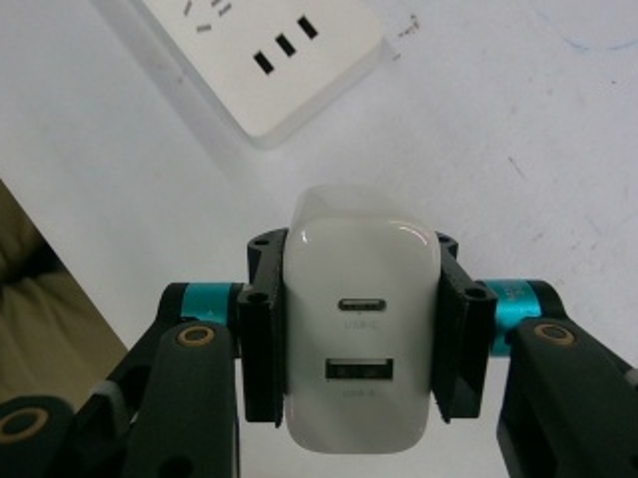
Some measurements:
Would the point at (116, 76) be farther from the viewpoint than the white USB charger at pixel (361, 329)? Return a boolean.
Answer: True
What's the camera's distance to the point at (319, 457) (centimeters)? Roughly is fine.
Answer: 24 cm
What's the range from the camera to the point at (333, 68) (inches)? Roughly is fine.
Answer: 8 in
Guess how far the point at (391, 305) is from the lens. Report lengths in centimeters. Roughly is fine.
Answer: 9 cm
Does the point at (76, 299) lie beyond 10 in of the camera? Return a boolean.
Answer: True
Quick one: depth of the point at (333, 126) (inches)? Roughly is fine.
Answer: 10 in
